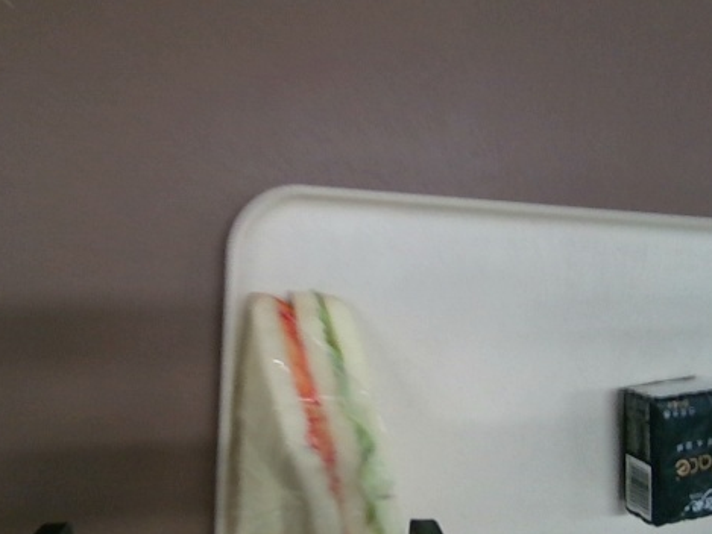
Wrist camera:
the depth at the dark box at pixel 677,451? 12.6 inches.
Nearer to camera: point 70,175, or the sandwich at pixel 308,458? The sandwich at pixel 308,458.
Along the viewing direction, how far away is point 688,413? 12.6 inches.
Compute the depth of point 518,35 in camera coordinates. 12.6 inches.
